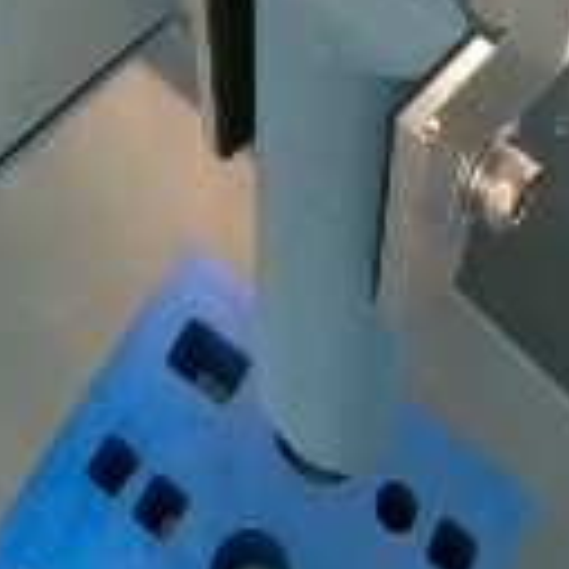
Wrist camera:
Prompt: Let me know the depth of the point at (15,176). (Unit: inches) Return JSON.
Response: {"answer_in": 20}

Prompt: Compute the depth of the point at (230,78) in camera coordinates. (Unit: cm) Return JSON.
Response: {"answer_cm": 14}

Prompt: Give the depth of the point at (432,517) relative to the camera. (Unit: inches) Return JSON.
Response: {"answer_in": 14}

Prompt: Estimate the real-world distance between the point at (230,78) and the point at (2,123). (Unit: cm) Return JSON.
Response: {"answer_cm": 43}

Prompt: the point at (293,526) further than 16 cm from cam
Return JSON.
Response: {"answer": true}

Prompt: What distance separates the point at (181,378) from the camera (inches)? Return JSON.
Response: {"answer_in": 16}

